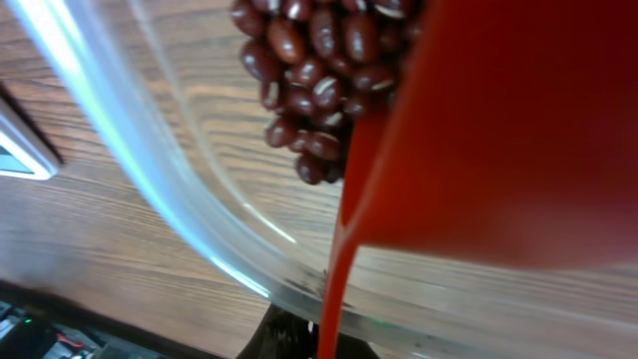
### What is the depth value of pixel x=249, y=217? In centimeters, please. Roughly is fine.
18 cm

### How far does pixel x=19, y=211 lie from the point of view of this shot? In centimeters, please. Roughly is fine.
30 cm

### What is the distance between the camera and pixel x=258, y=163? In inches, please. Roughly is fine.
6 in

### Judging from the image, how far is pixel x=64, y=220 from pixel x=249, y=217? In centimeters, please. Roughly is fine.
21 cm

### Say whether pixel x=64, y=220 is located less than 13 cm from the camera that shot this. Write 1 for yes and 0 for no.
0

